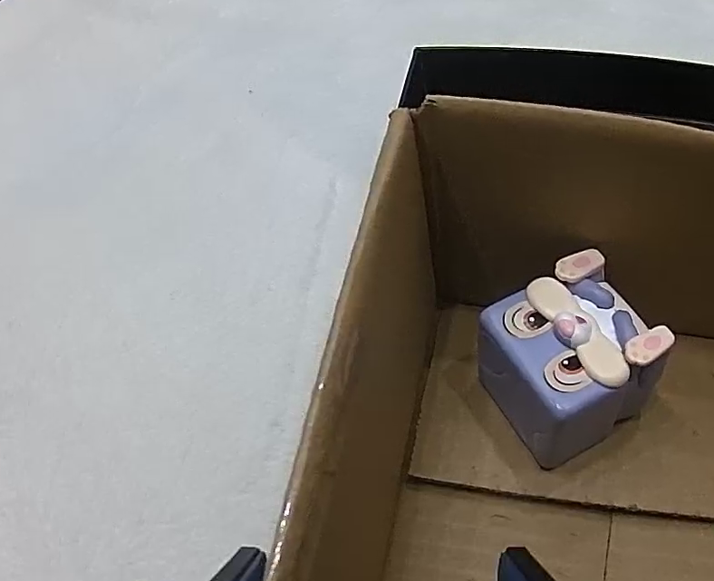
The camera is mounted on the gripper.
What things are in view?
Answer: Cardboard box, purple cube-shaped animal toy, black object, white surface, gripper tips
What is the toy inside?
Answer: A cardboard box
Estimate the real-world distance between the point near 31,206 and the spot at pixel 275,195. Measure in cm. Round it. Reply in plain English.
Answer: ~14 cm
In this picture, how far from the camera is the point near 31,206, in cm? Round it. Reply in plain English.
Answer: Looks like 34 cm.
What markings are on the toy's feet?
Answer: The pale feet have pink paw-pad markings.
